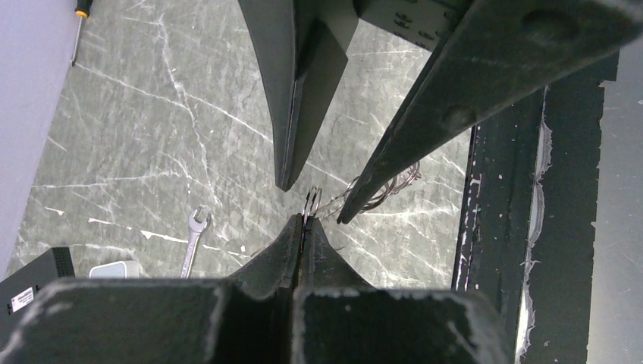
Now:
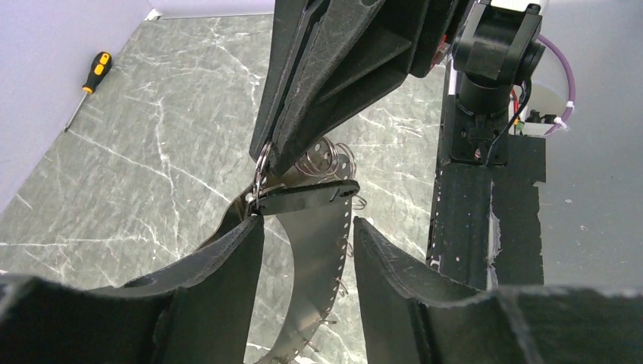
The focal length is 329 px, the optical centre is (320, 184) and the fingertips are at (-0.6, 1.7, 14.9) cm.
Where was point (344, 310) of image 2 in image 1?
[380, 233]
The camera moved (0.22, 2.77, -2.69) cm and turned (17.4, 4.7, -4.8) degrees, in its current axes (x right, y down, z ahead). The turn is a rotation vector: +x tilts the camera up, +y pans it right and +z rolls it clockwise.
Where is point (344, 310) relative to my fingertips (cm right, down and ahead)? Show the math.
Same point in image 1: (380, 233)
Lens distortion: small
Without the rotation = (380, 233) rotated by (-17.4, -4.7, 4.8) degrees = (348, 347)
Shift in y = 347 − 310 = 37 px
Pixels from centre = 347 − 184 = 163 px
Depth = (focal length × move down − pixels from centre × move ahead) ÷ shift = (329 × 2.77 − 163 × (-2.69)) ÷ 37 = (911.33 − (-438.47)) ÷ 37 = 1349.8 ÷ 37 = 36.5 cm
Right of the camera = (x − centre x) × depth ÷ focal length = (344 − 320) × 36.5 ÷ 329 = 2.7 cm
Down from the camera = (y − centre y) × depth ÷ focal length = (310 − 184) × 36.5 ÷ 329 = 14.0 cm
From the fingertips = (right, down, depth) − fingertips = (2.7, 14.0, 36.5) − (-0.6, 1.7, 14.9) = (3.3, 12.3, 21.6) cm
Between the fingers? no
